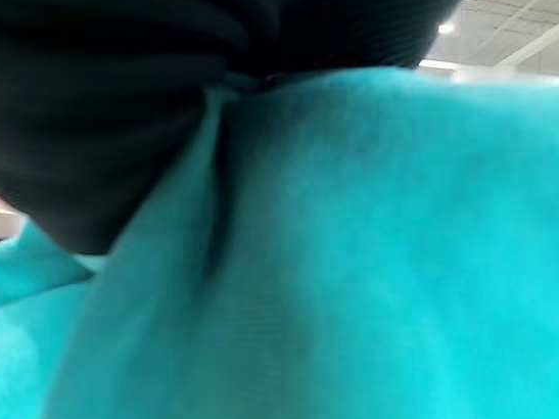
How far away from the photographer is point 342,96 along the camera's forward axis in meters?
0.065

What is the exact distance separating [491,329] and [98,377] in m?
0.075

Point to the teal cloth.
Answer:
[362, 264]

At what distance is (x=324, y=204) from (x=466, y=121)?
0.104 ft

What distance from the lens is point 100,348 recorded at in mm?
62

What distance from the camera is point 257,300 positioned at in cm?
6.2

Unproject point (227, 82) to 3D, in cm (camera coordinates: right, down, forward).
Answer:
(-1.1, -2.7, 6.8)

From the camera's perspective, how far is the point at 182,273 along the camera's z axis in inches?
2.55

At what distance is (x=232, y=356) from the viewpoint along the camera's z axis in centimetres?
6.0

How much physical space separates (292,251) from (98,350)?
0.141ft

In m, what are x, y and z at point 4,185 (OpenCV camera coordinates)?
(-0.057, -0.005, 0.064)

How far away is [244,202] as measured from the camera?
0.211 feet

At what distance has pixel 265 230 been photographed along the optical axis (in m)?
0.063

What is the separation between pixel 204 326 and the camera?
0.063m
